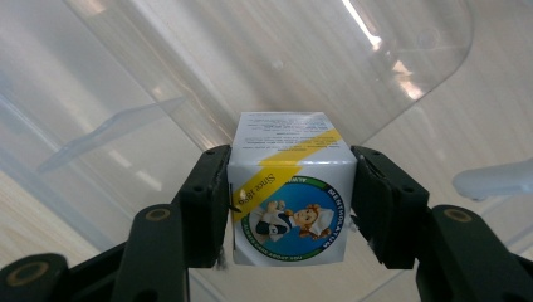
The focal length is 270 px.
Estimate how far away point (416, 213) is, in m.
0.071
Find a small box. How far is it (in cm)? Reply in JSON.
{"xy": [291, 166], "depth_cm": 8.7}
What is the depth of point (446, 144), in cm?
17.9
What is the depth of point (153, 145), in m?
0.171
